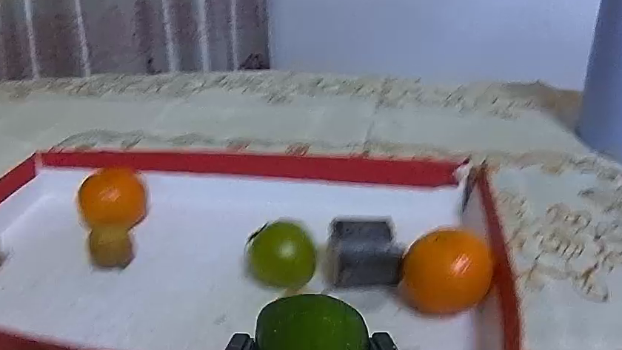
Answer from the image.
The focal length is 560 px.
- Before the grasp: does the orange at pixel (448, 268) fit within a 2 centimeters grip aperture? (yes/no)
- no
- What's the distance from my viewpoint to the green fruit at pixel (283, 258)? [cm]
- 27.9 centimeters
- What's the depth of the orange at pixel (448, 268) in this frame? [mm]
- 251 millimeters
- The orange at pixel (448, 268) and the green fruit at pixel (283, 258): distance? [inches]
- 3.2 inches
